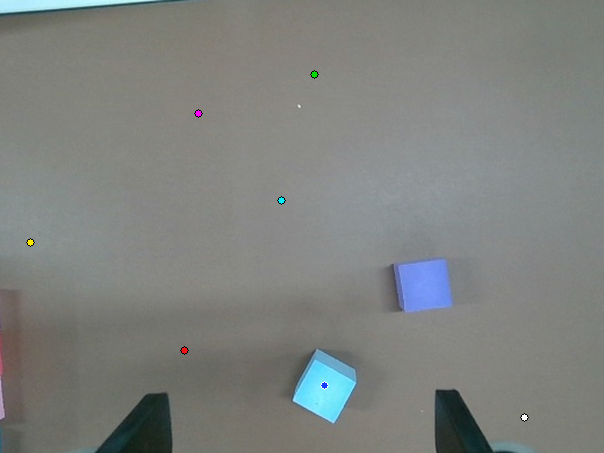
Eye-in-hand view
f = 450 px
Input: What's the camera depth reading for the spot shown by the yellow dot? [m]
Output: About 0.653 metres.
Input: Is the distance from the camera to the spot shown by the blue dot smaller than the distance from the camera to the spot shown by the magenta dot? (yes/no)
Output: Yes.
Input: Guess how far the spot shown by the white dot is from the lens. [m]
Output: About 0.586 metres.
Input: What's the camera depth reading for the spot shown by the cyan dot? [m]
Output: About 0.625 metres.
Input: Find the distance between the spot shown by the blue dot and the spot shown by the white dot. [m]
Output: About 0.285 metres.
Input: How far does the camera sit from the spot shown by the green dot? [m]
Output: About 0.626 metres.
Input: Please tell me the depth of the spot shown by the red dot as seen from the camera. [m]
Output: About 0.630 metres.
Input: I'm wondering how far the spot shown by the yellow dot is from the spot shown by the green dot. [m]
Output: About 0.461 metres.
